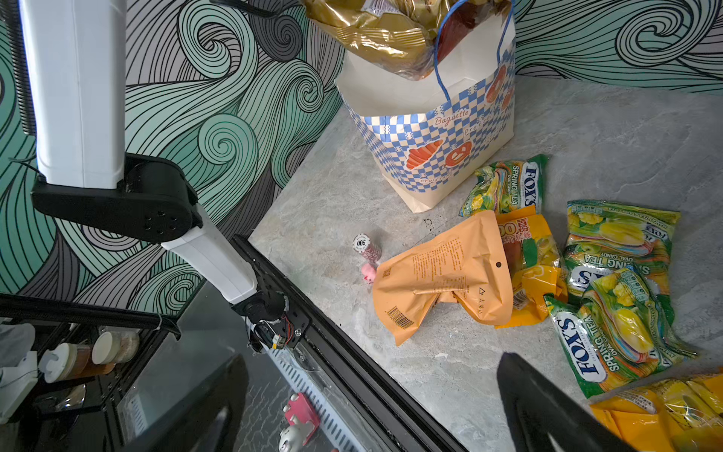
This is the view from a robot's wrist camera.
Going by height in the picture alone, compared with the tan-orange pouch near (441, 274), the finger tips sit lower.
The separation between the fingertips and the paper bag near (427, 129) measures 0.316 meters.
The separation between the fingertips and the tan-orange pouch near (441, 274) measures 0.356 meters.
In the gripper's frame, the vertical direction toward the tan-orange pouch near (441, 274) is down.
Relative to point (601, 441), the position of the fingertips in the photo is higher.
